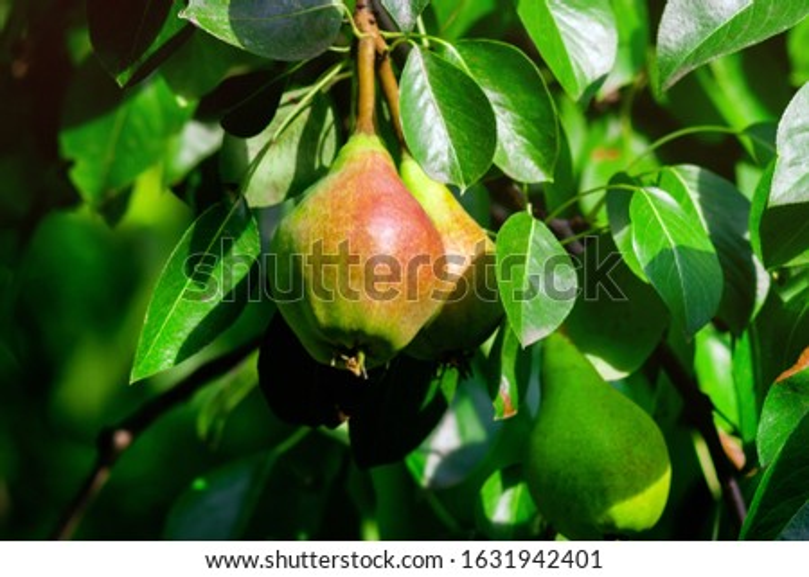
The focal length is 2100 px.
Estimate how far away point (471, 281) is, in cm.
76.7
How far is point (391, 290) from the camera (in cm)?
73.4
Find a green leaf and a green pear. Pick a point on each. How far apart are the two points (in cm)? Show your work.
Green leaf: pixel (198, 288), depth ≈ 78.9 cm
Green pear: pixel (356, 261), depth ≈ 73.1 cm
Offset across the image ≈ 6.2 cm
Depth offset = 78.9 − 73.1 = 5.8 cm
Distance = √(offset across the image² + depth offset²) = √(6.2² + 5.8²) = 8.5 cm
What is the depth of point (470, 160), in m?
0.778
